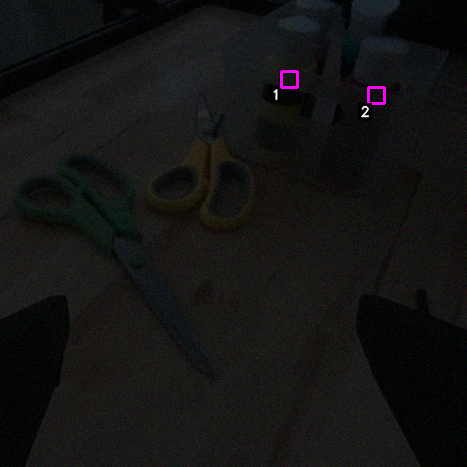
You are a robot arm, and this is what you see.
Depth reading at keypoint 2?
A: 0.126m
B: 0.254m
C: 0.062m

B

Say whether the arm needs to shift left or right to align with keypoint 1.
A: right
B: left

A

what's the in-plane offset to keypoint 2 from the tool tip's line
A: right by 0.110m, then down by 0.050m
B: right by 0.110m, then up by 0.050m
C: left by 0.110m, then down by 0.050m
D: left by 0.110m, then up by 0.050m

B

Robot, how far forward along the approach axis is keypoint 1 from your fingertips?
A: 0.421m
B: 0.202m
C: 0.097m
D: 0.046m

B

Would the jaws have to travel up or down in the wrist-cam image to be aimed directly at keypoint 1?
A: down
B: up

B

